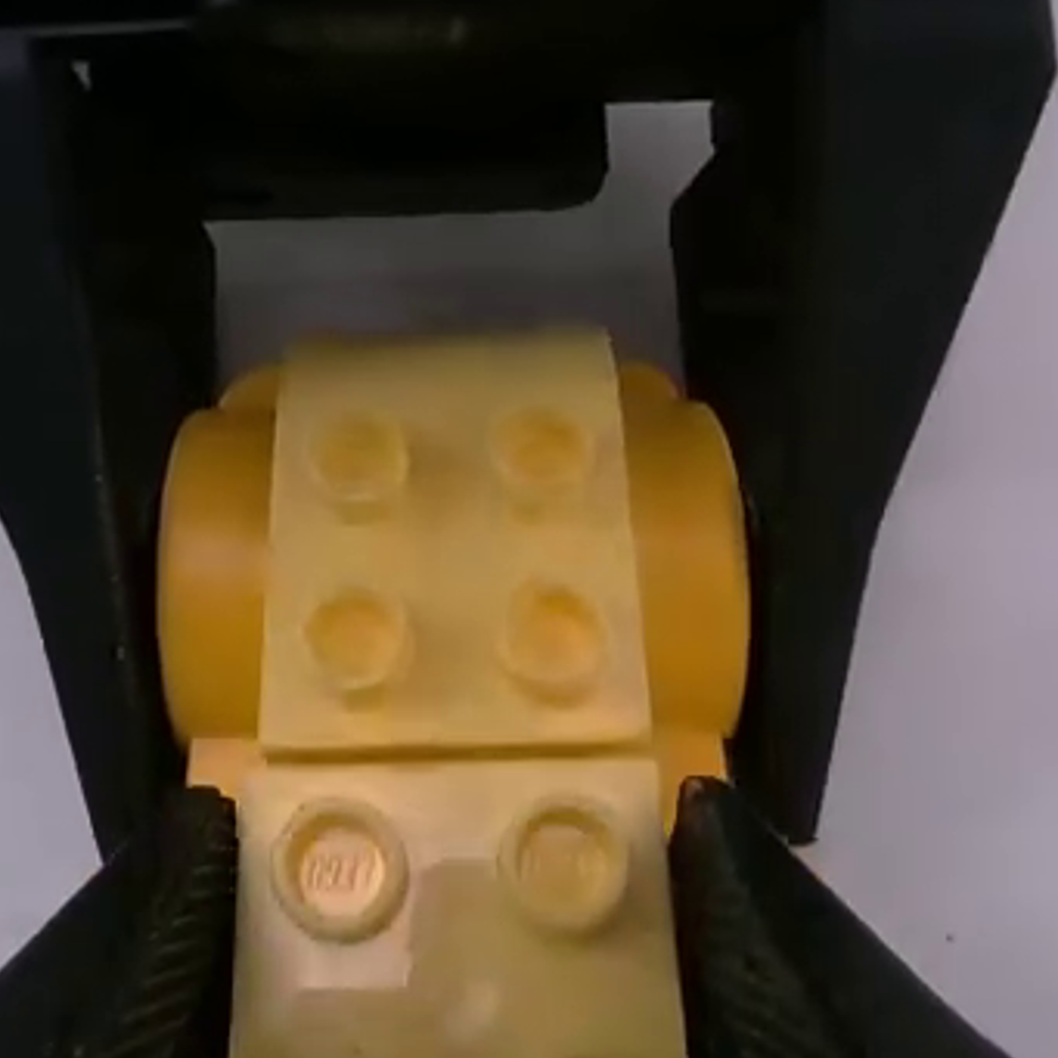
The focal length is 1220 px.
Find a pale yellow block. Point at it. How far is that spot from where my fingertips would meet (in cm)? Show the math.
Where the fingertips would meet: pixel (453, 851), depth ≈ 9.5 cm
Pale yellow block: pixel (479, 994), depth ≈ 8.5 cm
Ahead = object depth - fingertip depth = 8.5 - 9.5 = -1.0 cm
Right of the fingertips ≈ 0.2 cm
Down from the fingertips ≈ 0.7 cm
Distance = √(ahead² + right² + down²) = √((-1.0)² + 0.2² + 0.7²) = 1.2 cm
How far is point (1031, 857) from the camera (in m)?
0.128
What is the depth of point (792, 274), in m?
0.101
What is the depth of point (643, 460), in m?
0.113
